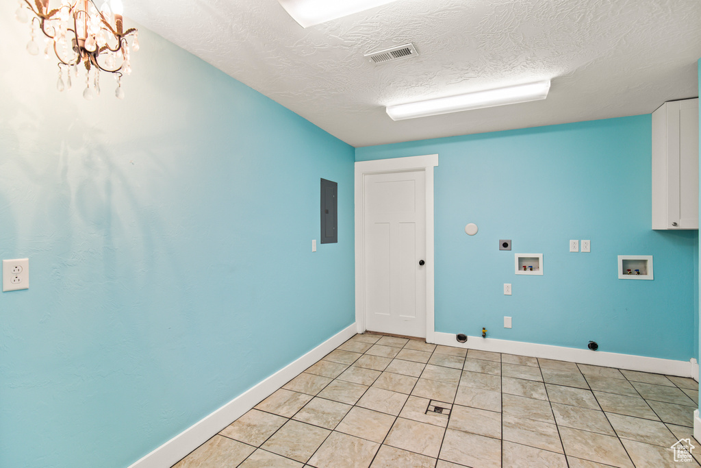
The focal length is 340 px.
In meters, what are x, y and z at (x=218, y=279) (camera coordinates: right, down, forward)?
(-0.86, 0.30, 2.18)

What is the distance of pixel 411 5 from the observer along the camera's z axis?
1567 millimetres

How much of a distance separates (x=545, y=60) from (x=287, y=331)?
268cm

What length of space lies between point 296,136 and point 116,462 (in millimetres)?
2479

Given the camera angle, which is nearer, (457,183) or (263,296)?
(263,296)

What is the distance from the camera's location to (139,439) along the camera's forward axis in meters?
1.70

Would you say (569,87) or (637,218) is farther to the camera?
(637,218)

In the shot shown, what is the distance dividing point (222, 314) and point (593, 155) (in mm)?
3519

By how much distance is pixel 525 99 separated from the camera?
252cm

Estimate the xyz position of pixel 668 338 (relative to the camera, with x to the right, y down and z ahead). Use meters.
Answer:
(2.82, 0.93, 2.99)

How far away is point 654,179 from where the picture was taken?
2.99 metres

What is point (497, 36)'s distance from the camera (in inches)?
71.8

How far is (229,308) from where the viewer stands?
7.42 feet

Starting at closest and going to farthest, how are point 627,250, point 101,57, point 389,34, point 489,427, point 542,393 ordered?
1. point 101,57
2. point 389,34
3. point 489,427
4. point 542,393
5. point 627,250

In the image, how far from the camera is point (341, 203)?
12.6 feet

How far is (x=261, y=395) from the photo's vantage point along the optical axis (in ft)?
8.31

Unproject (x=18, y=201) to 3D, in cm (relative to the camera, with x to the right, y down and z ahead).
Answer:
(-128, -12, 130)

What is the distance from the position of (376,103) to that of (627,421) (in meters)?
2.87

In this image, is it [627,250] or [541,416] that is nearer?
[541,416]

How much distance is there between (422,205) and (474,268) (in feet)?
2.96

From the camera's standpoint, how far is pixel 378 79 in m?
2.33

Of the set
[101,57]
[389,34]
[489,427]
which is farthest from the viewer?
[489,427]

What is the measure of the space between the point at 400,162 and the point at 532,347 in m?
2.39
